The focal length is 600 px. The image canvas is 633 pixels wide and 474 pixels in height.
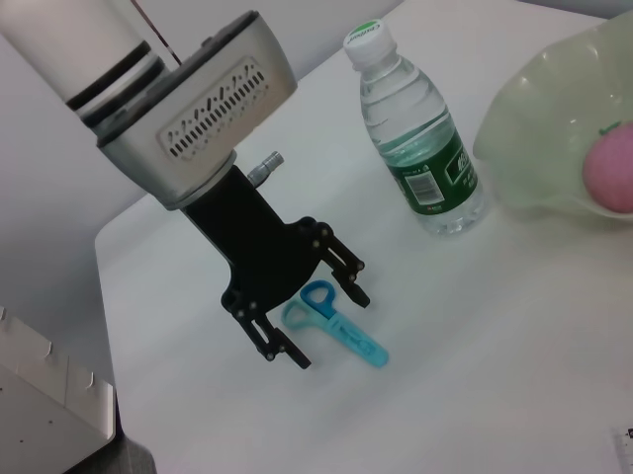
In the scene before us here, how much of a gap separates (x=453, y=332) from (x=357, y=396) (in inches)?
3.21

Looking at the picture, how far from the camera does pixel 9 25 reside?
28.4cm

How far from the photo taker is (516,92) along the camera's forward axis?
0.49 m

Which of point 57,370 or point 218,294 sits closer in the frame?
point 218,294

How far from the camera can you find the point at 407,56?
0.73m

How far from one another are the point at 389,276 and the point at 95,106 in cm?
27.1

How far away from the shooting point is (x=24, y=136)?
75.4cm

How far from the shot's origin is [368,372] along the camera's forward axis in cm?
43.5

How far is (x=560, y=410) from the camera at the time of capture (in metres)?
0.35

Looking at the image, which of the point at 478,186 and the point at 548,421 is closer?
the point at 548,421

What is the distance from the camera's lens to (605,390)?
343 millimetres

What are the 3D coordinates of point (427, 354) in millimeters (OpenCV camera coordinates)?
(73, 81, 420)

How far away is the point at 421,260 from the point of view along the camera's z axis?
0.49 m

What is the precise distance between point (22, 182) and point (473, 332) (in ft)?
2.05

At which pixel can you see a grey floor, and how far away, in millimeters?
(59, 178), 796 millimeters

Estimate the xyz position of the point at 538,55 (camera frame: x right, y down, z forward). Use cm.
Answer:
(17.6, -15.0, 49.5)

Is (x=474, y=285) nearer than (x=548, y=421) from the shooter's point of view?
No

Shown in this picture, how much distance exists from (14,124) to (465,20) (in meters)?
0.57
